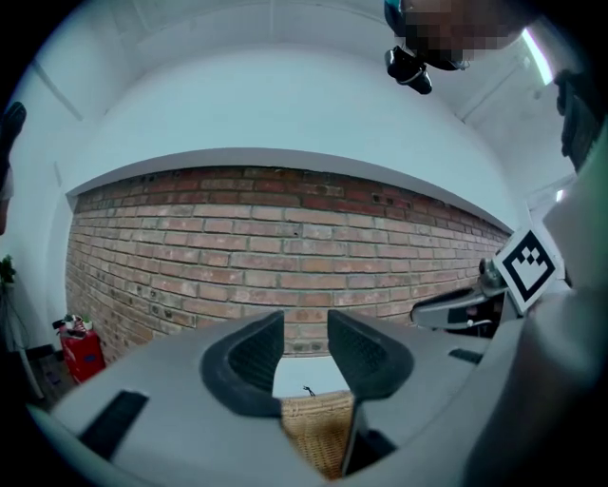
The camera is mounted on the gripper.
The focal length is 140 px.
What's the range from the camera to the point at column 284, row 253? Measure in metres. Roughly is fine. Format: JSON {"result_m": 0.48}
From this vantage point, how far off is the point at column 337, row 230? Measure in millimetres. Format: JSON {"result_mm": 516}
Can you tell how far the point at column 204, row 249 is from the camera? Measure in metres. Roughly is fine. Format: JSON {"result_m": 0.44}
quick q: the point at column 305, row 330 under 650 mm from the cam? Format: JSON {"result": true}
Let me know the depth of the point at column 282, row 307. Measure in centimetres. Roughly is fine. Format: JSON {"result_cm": 44}
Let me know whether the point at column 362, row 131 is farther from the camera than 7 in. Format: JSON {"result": true}
